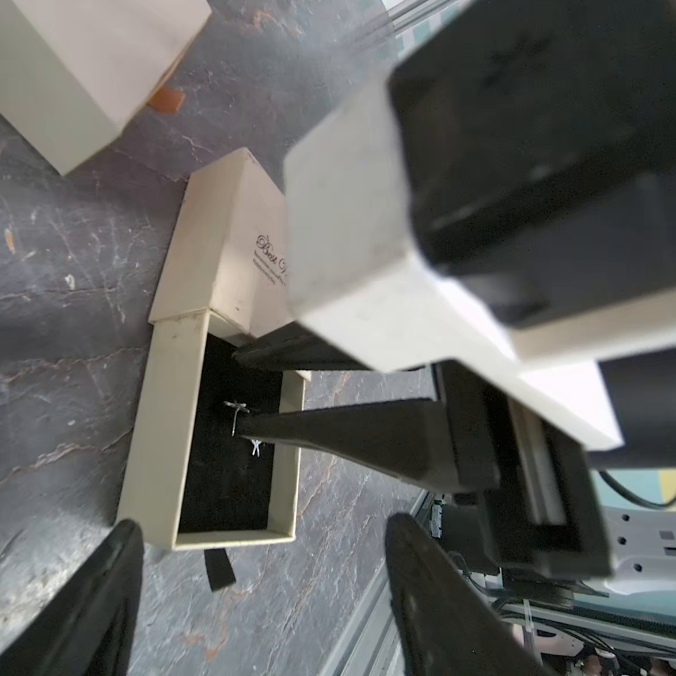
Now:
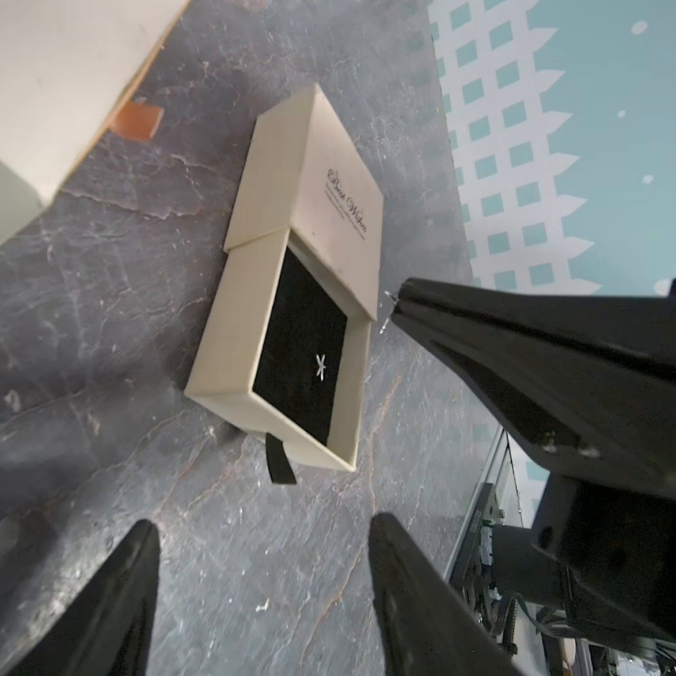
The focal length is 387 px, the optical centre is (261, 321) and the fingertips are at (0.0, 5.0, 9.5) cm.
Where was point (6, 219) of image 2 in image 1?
[79, 150]
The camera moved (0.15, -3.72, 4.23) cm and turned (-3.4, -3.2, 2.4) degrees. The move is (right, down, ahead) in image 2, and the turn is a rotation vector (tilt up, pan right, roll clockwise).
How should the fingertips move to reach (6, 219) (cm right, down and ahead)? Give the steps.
Match in image 1: (79, 150)
Lens distortion: small
Without the rotation = (79, 150) rotated by (3.4, 3.2, -2.4) degrees = (93, 134)
Parallax in x = 93 − 6 = 87 px
Pixels from centre = 93 − 261 = -168 px
Depth = (focal length × move right − pixels from centre × move ahead) ÷ parallax = (387 × 0.15 − (-168) × 4.23) ÷ 87 = (58.05 − (-710.64)) ÷ 87 = 768.69 ÷ 87 = 8.8 cm
Right of the camera = (x − centre x) × depth ÷ focal length = (6 − 261) × 8.8 ÷ 387 = -5.8 cm
Down from the camera = (y − centre y) × depth ÷ focal length = (219 − 321) × 8.8 ÷ 387 = -2.3 cm
Offset = (right, down, depth) − fingertips = (-5.8, -2.3, 8.8) − (0.0, 5.0, 9.5) = (-5.8, -7.3, -0.7) cm
Between the fingers? no
